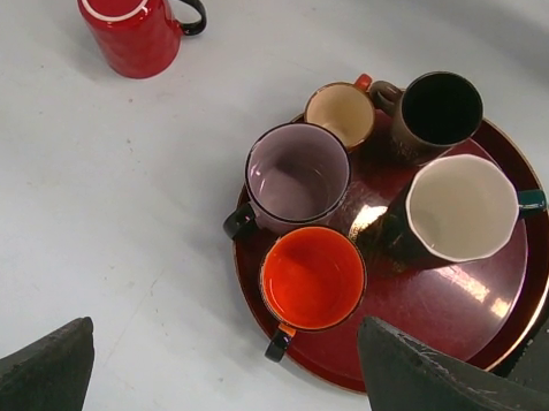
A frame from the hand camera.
- If y counts upward from the bottom of the image, does min(y of the orange mug at [312, 271], y of the purple mug at [299, 169]) equal the y of the orange mug at [312, 271]?
- yes
- To get the dark red plate at [473, 310] out of the picture by the longest sideways route, do I slide it left or right?
- left
